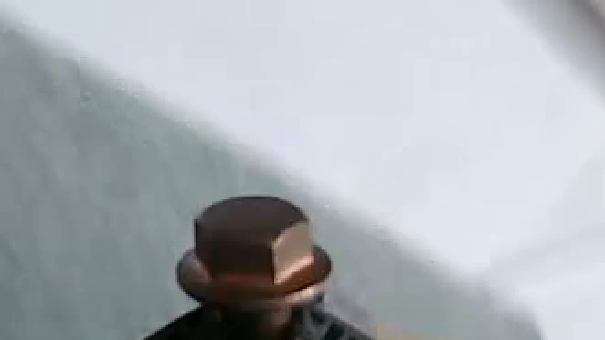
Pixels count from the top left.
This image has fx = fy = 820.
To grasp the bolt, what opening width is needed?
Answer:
21 mm
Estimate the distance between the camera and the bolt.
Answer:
118 mm
